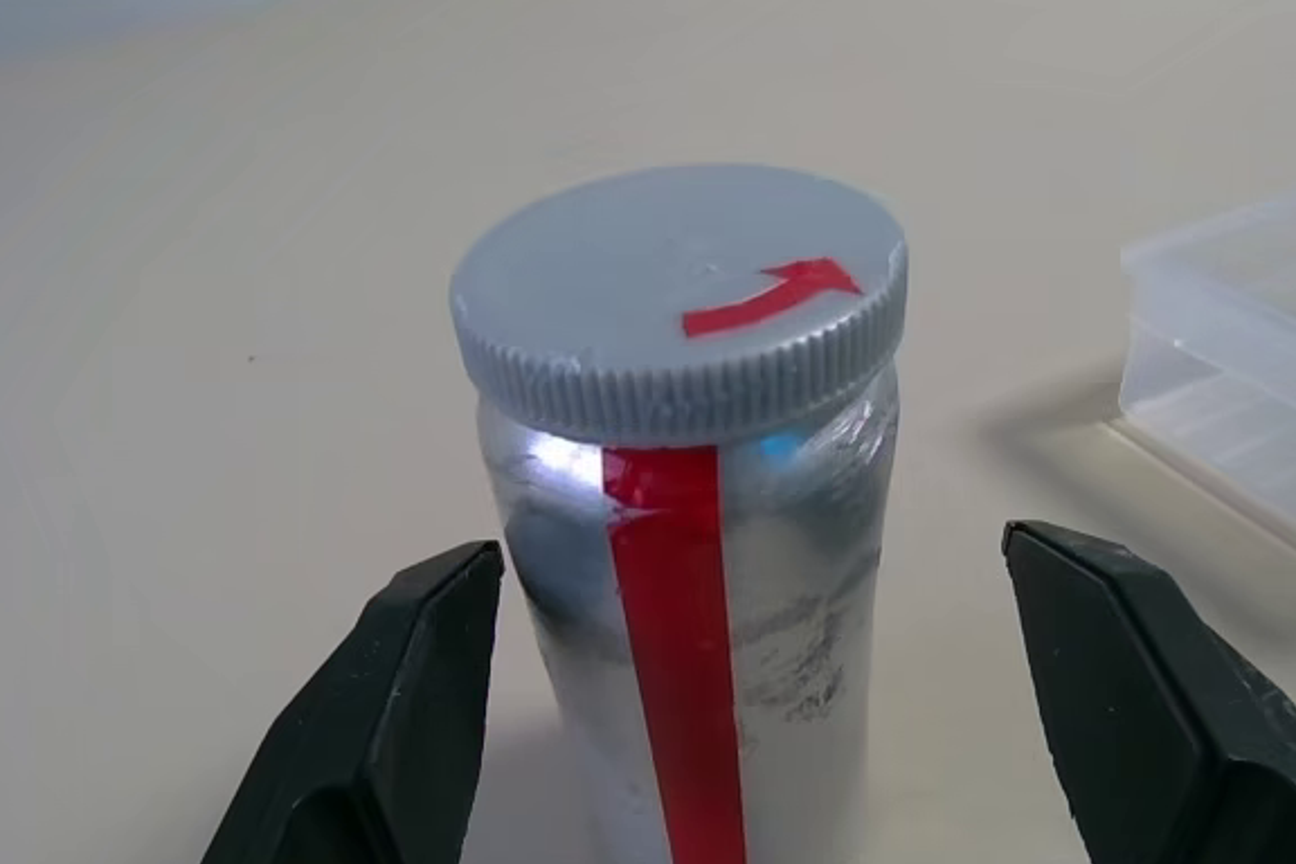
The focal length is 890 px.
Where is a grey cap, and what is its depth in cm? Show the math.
Position in the image: (676, 307)
Opposite edges: (451, 304), (903, 304)
Size in the image = 903 - 451 = 452 px
Physical size ≈ 4.4 cm
Depth = focal length × physical size / size in the image = 890 × 4.4 / 452 = 8.7 cm
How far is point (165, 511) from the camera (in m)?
0.249
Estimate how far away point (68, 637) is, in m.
0.214
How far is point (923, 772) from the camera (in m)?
0.177
